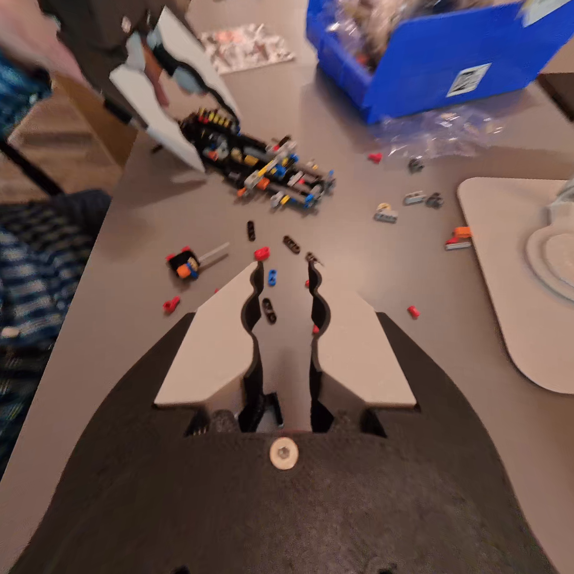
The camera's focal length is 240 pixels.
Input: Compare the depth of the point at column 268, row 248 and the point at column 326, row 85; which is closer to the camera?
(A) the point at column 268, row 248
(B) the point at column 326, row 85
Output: A
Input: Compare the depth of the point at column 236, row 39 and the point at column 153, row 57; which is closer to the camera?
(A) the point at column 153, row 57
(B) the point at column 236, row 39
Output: A
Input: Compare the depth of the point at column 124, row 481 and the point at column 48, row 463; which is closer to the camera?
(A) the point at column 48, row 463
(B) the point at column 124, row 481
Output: B
